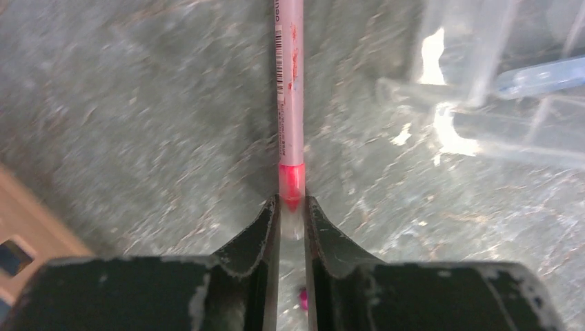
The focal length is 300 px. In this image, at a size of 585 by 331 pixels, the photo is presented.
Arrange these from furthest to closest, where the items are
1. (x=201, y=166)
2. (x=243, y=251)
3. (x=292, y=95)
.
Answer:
(x=201, y=166) → (x=292, y=95) → (x=243, y=251)

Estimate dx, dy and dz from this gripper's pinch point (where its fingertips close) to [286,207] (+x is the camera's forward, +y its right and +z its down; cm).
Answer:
(-0.2, -0.3, 0.2)

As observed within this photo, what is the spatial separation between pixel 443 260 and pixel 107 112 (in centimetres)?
19.2

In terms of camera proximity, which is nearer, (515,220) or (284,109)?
(284,109)

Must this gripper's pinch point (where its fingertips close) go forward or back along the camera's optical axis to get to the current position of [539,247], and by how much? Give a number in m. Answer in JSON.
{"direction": "forward", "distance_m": 0.019}

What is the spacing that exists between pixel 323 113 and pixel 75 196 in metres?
0.132

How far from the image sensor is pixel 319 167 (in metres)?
0.148

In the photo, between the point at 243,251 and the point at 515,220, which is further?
the point at 515,220

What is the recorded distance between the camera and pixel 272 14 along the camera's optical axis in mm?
123

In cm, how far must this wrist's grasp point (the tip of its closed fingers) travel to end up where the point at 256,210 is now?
2.1

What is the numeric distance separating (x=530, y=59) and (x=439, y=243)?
100 mm

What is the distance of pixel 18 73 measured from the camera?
5.10 inches

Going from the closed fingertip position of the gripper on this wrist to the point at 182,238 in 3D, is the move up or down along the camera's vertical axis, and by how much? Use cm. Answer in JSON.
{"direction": "down", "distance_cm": 2.0}

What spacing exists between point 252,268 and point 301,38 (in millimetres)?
94

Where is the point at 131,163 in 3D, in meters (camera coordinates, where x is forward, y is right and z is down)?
(0.146, -0.081, -0.001)

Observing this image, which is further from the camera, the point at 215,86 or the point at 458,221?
the point at 458,221

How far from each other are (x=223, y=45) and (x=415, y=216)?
0.419ft

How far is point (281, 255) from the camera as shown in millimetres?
167

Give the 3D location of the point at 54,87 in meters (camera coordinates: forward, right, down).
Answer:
(0.132, -0.108, -0.035)

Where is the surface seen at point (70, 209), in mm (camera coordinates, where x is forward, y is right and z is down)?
(154, -118, 23)

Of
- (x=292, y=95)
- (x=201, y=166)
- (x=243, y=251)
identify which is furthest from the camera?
(x=201, y=166)

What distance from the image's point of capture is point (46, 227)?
5.89 inches

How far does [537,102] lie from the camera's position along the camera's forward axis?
13.8cm

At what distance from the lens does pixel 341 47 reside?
12.8cm

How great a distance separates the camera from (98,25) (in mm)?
123

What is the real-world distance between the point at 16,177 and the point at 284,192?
0.134 m

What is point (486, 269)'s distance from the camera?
3.4 centimetres
